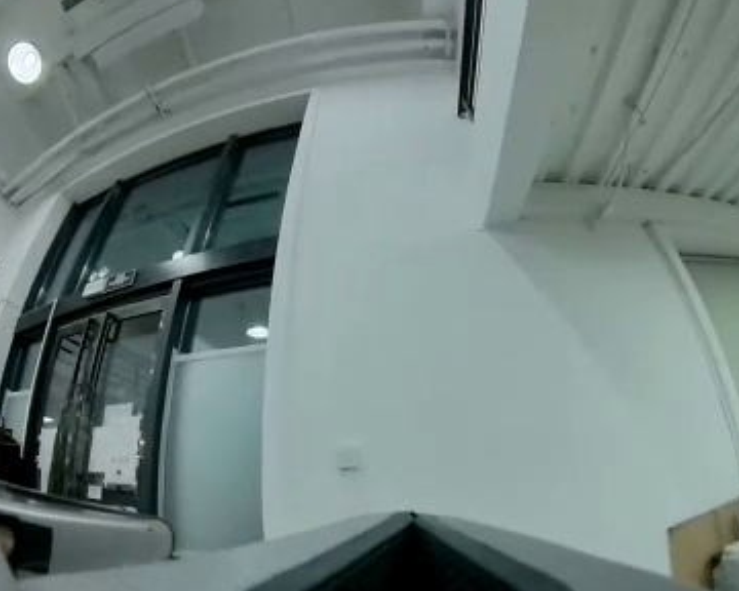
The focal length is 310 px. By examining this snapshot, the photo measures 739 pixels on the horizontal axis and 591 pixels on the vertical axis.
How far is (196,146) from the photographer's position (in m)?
3.186

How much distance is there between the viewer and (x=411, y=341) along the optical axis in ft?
4.382

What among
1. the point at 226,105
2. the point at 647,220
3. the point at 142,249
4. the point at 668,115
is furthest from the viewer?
the point at 226,105

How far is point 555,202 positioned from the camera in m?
1.561

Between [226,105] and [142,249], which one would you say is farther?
[226,105]

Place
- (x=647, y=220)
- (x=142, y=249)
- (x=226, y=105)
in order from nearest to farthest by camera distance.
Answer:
(x=647, y=220) < (x=142, y=249) < (x=226, y=105)

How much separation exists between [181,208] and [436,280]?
2.573m

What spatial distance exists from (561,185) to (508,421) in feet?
4.615

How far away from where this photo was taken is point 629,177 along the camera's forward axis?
1.500m

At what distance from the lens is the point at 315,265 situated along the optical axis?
1650mm

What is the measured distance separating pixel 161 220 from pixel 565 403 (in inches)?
136.85

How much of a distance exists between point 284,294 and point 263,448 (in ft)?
2.423

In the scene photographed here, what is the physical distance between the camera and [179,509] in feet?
4.592

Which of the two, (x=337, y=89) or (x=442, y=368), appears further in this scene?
(x=337, y=89)

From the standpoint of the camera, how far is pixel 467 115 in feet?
7.229

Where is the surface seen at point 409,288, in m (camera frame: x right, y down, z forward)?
(0.188, -0.037, 1.483)

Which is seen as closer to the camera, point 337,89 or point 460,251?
point 460,251

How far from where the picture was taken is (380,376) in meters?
1.277

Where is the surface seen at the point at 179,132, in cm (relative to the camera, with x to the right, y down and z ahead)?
(-198.9, -175.4, 301.8)

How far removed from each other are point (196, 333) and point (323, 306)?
1.124 meters

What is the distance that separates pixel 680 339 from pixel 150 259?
3756 mm

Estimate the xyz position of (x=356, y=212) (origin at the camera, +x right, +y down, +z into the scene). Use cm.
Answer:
(-8.0, -47.5, 181.1)

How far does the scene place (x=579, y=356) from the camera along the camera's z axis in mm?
1166
